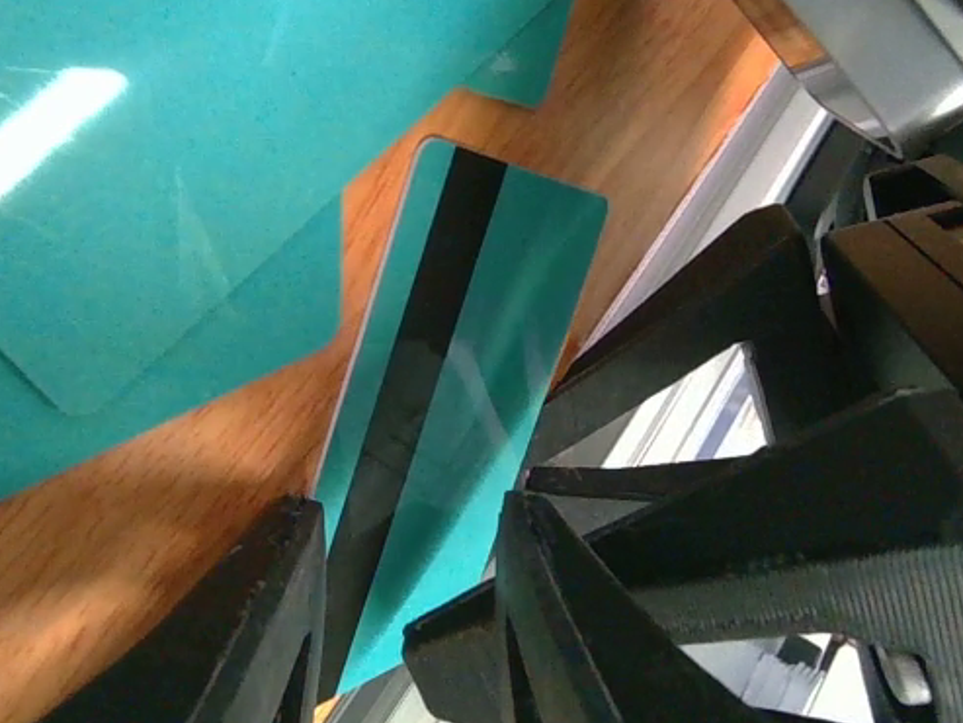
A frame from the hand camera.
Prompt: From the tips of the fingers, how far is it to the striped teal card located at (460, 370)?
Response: 2.6 centimeters

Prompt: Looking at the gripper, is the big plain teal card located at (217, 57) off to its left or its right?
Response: left

